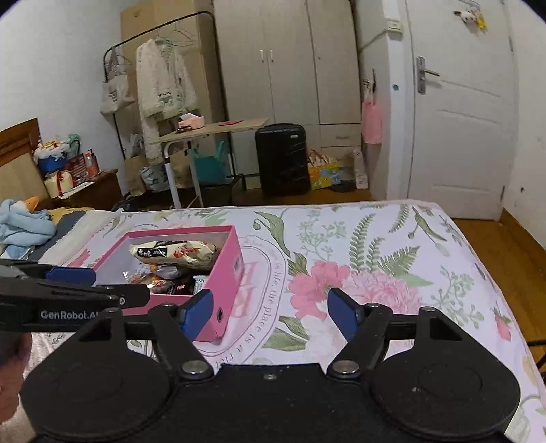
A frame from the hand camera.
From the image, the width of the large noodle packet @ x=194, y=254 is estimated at 4 cm.
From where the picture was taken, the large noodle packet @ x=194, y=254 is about 43 cm away.
